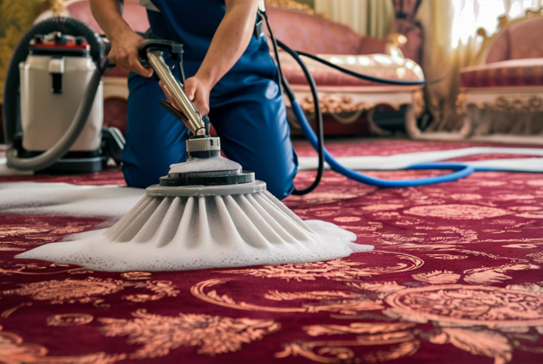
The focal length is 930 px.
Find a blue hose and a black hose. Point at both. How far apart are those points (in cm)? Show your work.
Blue hose: pixel (376, 181), depth ≈ 272.6 cm
Black hose: pixel (293, 99), depth ≈ 256.3 cm
Gap across the image ≈ 33.4 cm
Depth gap = 272.6 − 256.3 = 16.3 cm
Total distance = √(gap across the image² + depth gap²) = √(33.4² + 16.3²) = 37.2 cm
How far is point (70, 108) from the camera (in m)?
3.114
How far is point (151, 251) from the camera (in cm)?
175.8
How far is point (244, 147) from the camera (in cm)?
244.6
